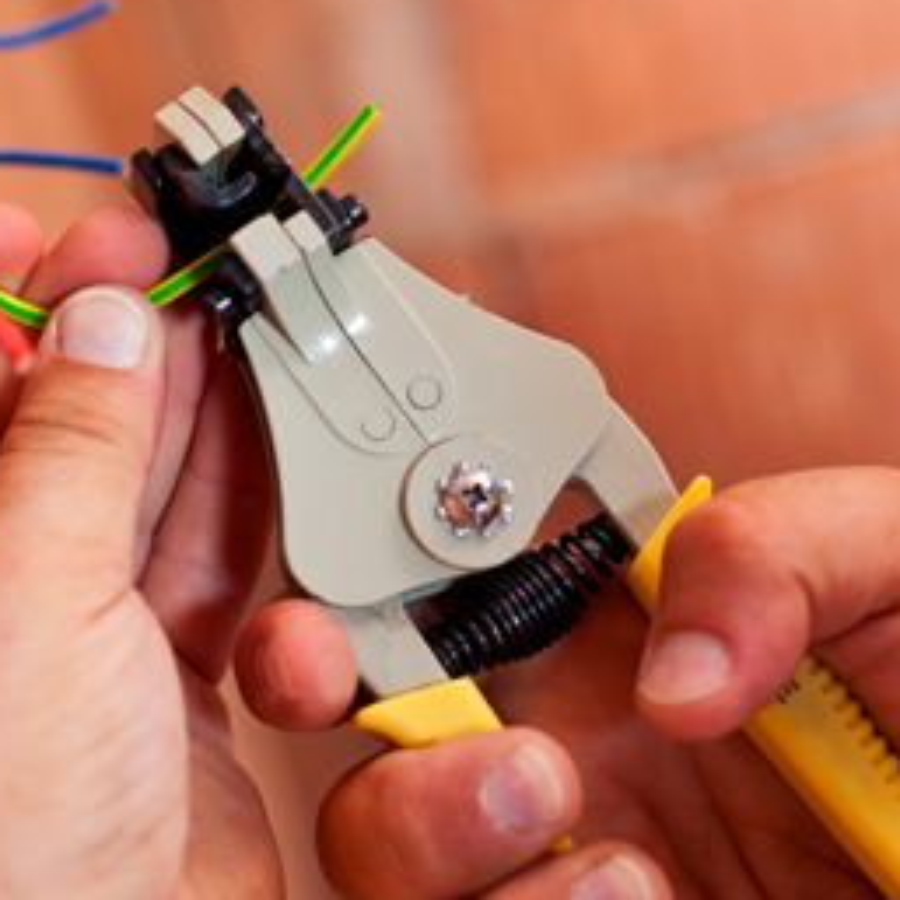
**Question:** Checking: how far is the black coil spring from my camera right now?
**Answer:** 53.2cm.

